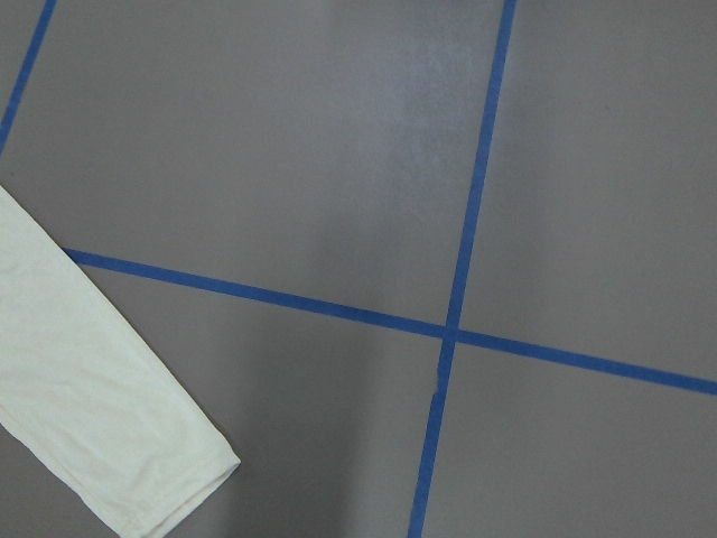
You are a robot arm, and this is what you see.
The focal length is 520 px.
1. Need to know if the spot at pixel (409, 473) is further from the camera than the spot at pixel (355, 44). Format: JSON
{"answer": false}
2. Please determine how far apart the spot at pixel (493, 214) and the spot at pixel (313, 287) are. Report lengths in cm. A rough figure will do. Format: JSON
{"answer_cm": 15}
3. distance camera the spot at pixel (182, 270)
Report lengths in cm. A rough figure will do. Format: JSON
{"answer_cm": 41}
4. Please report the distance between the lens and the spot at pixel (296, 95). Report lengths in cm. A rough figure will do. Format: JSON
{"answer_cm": 43}
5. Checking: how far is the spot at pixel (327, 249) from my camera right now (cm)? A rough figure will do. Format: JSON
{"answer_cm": 41}
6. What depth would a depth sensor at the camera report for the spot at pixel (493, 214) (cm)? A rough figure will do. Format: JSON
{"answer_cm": 41}
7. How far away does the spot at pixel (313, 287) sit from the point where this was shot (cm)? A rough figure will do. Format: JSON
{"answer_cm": 40}
